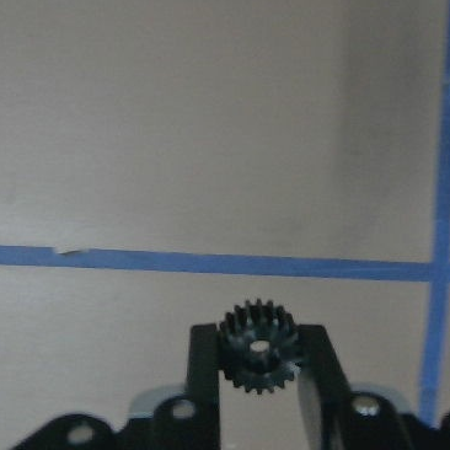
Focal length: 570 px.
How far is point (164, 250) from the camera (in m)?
0.284
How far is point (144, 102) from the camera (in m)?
0.273
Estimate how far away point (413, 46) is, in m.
0.271
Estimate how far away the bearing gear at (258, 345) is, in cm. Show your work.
True span: about 2.2 cm
Edge pixels: (250, 303), (267, 390)
Span in pixels = sqrt((267 - 250)^2 + (390 - 303)^2) = 89 px
Distance = focal length * true span / span in pixels = 570 * 2.2 / 89 = 14.1 cm
